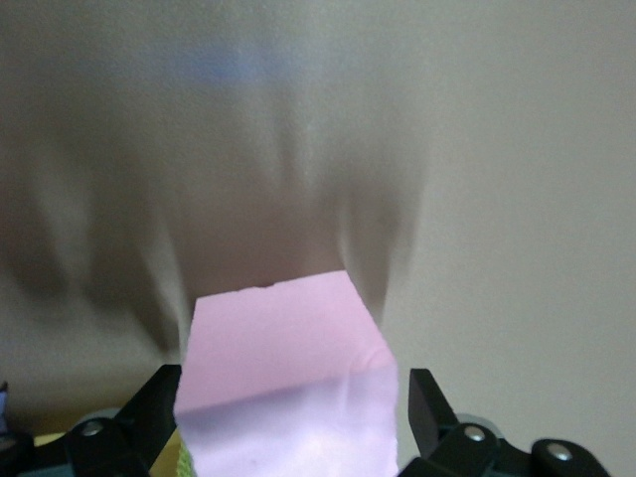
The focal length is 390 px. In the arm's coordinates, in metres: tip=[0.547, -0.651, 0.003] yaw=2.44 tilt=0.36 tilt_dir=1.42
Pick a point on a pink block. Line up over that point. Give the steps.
Pink block: pixel (289, 378)
Where the gripper would land: (293, 368)
Error right in the image ≈ -0.007 m
Error up in the image ≈ 0.047 m, ignoring height (the point only appears below the landing spot because of the viewpoint)
Image right, in the arm's axes = (cos(yaw), sin(yaw)) = (cos(2.44), sin(2.44)) = (-0.764, 0.645)
Image up, in the arm's axes = (-sin(yaw), cos(yaw)) = (-0.645, -0.764)
Move = error right · image right + error up · image up = -0.007 · (-0.764, 0.645) + 0.047 · (-0.645, -0.764) = (-0.025, -0.040) m
Goal = tip + move = (0.547, -0.651) + (-0.025, -0.040) = (0.522, -0.691) m
Distance to move = √((-0.025)² + (-0.040)²) = 0.047 m
Lined up already (within 0.02 m)? 0.047 ≥ 0.02, so no
